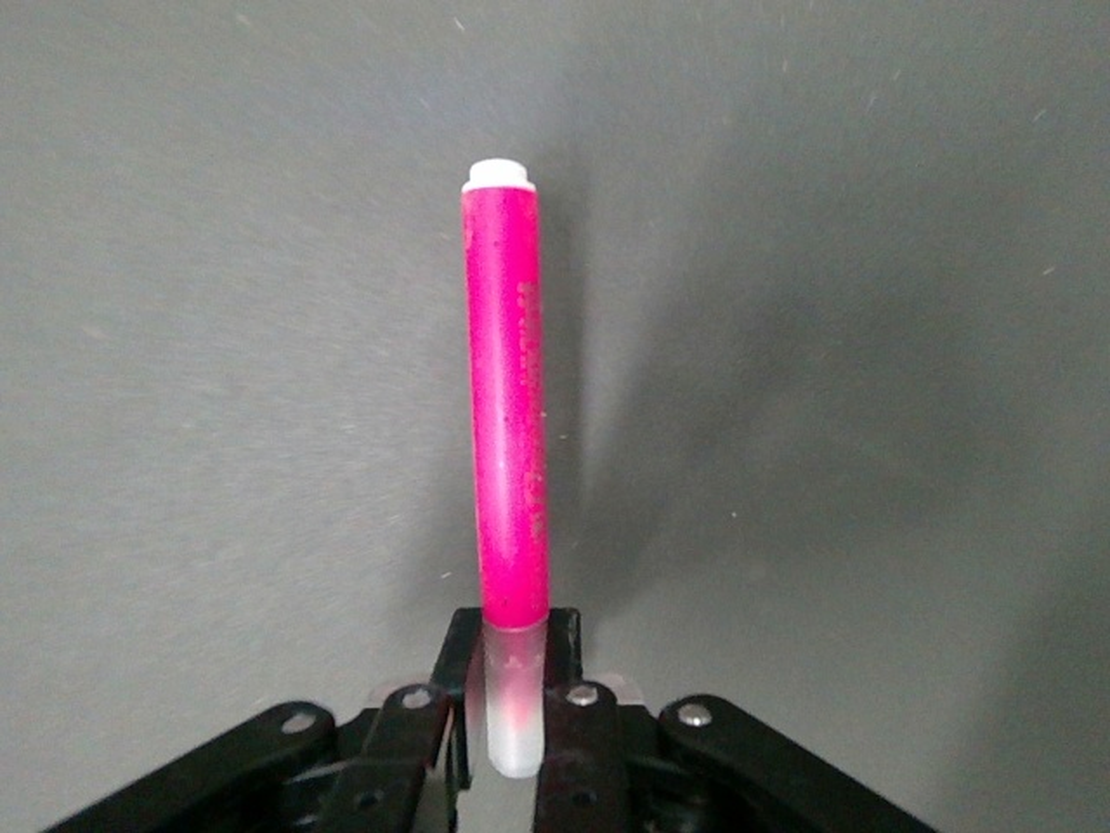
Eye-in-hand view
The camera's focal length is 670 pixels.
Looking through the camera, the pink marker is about 13 centimeters away.
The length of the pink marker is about 9 centimeters.
